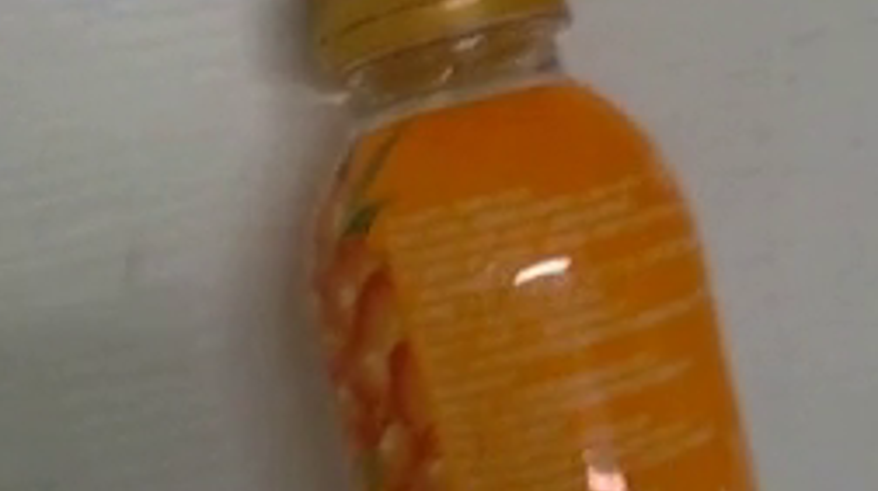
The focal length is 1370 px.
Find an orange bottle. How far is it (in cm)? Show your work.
Pixel: (513, 304)
Edge pixels: (327, 346), (699, 256)
Span in the image = sqrt((699 - 327)^2 + (346 - 256)^2) = 383 px
True span ≈ 5.7 cm
Distance = focal length * true span / span in the image = 1370 * 5.7 / 383 = 20.4 cm
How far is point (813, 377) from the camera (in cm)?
28.5
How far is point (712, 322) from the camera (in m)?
0.207
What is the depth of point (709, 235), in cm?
26.8
